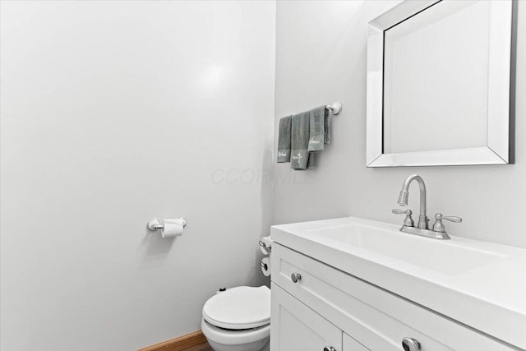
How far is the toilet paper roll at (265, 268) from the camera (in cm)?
160.6
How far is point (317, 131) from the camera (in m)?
1.459
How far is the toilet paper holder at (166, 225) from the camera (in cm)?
154.4
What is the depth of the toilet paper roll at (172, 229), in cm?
153.0
